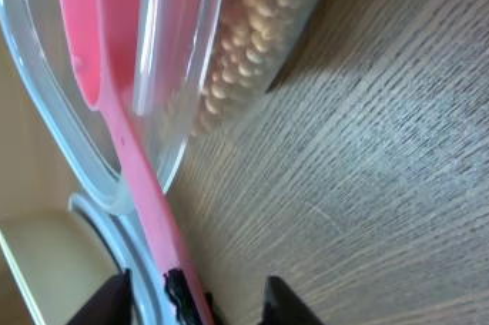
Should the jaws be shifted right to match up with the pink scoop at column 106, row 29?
no
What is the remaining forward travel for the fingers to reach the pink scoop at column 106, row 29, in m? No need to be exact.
0.04 meters
